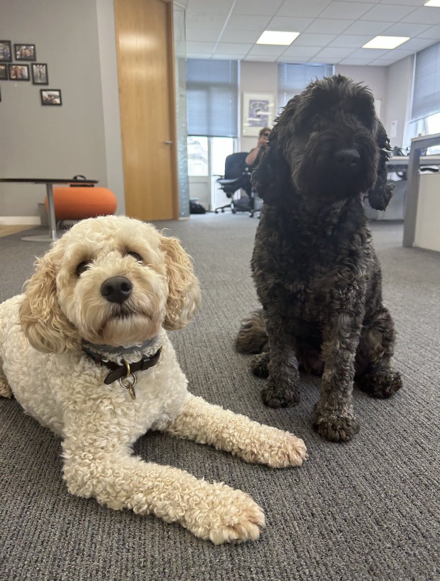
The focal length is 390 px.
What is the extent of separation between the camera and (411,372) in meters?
1.53

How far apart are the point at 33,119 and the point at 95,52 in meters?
1.41

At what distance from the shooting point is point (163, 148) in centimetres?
698

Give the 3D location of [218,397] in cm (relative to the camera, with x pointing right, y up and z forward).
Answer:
(-1, -37, 138)

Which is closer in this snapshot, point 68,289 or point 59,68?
point 68,289

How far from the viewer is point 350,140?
1139 millimetres

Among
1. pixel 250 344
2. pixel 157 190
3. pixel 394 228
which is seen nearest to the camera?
pixel 250 344

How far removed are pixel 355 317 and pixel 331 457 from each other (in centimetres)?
40

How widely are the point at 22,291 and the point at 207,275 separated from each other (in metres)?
1.28

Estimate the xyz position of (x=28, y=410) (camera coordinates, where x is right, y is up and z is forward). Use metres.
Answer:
(-0.58, -0.36, 1.19)

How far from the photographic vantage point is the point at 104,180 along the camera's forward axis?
21.0 ft

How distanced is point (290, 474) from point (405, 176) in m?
7.74

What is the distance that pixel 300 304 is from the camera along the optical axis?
3.98ft

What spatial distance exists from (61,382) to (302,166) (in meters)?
0.88

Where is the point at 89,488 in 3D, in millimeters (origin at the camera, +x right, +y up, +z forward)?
(-294, -446, 885)

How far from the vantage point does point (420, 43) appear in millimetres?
8234

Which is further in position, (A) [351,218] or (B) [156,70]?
(B) [156,70]

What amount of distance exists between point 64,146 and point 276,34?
4.72 metres

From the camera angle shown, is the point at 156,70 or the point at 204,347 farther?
the point at 156,70

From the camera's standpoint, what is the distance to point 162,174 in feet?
23.1

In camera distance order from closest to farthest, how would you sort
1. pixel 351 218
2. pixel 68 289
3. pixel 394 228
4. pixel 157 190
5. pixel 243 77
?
pixel 68 289 → pixel 351 218 → pixel 394 228 → pixel 157 190 → pixel 243 77

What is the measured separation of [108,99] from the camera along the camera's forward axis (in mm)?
6051

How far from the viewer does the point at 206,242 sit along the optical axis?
4.61 m
